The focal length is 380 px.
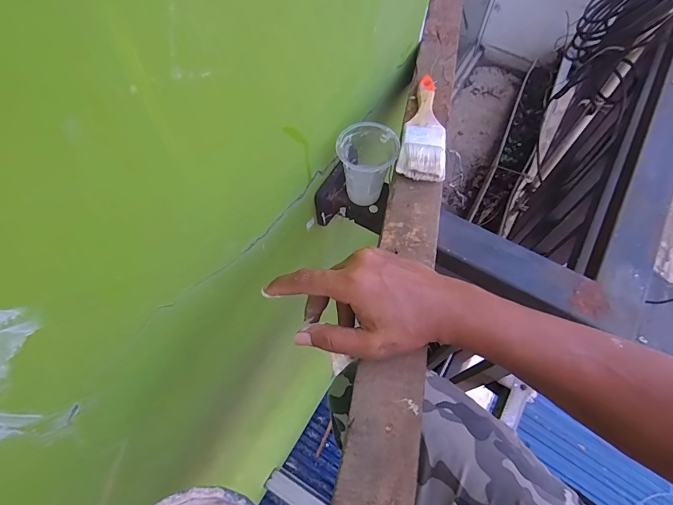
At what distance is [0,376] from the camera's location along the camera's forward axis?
0.672 feet

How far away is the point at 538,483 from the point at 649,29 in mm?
856

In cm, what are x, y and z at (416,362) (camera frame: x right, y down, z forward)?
(6.8, 9.3, 32.0)

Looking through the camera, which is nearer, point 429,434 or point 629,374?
point 629,374

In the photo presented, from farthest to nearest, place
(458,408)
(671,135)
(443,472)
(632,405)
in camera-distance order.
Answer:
(671,135) > (458,408) > (443,472) > (632,405)

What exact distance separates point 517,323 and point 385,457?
0.466ft

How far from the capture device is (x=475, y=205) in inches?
60.14

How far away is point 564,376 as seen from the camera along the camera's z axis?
0.275 meters

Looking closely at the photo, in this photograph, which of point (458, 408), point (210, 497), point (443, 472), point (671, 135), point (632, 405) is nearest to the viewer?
point (632, 405)

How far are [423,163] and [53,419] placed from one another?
38.7 centimetres

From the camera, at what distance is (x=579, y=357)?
0.274 m

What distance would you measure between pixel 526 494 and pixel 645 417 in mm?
200

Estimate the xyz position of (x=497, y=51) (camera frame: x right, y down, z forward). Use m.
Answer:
(0.841, -1.049, 2.004)

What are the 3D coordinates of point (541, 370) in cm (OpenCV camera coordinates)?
(15.4, 8.9, 28.3)

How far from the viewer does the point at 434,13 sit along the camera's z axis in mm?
623

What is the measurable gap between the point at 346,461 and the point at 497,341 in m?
0.145

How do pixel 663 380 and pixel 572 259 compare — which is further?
pixel 572 259

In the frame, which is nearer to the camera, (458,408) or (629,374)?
(629,374)

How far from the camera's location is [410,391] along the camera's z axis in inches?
12.15

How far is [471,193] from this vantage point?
68.77 inches

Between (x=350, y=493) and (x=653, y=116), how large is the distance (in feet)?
2.217

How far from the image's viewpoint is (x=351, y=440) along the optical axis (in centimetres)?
28.9

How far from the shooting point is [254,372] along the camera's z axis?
0.700m
